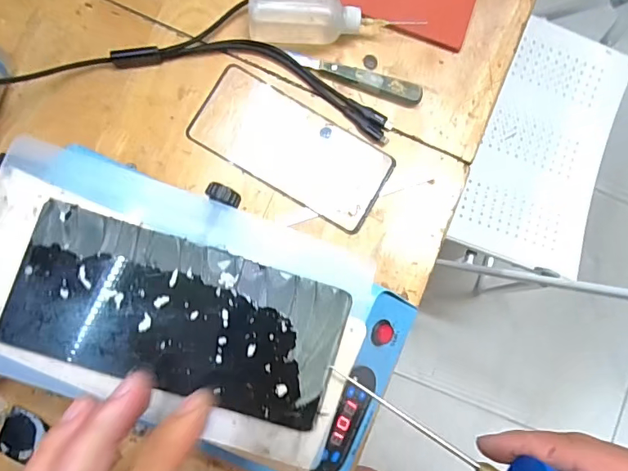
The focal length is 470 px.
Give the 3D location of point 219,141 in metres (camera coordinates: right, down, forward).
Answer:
(-0.074, -0.074, 0.365)

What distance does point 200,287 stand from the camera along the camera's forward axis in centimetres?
22.3

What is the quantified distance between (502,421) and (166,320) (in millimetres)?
1087

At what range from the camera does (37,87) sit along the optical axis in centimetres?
34.7

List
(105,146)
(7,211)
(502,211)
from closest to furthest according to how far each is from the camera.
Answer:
(7,211)
(105,146)
(502,211)

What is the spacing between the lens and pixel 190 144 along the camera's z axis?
0.363 meters

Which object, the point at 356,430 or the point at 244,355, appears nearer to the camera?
the point at 244,355

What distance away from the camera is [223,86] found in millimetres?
367

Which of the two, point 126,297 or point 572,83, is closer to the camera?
point 126,297

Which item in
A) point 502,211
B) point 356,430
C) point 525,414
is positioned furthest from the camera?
point 525,414

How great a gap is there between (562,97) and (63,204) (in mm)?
717

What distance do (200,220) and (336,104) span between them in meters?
0.187

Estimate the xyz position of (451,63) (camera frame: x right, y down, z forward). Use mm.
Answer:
(113, -142, 385)

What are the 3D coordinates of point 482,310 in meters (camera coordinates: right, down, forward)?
(0.393, 0.174, 1.089)

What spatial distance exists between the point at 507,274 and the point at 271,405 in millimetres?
509

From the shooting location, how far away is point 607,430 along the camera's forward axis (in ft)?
3.535

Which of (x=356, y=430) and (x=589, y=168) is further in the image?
(x=589, y=168)

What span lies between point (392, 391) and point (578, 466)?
0.874m

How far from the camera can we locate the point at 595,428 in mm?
1077

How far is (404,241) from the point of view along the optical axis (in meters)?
0.373

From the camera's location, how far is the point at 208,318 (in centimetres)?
22.1

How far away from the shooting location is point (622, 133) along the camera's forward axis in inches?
43.84

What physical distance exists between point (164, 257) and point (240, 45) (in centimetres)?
21.7
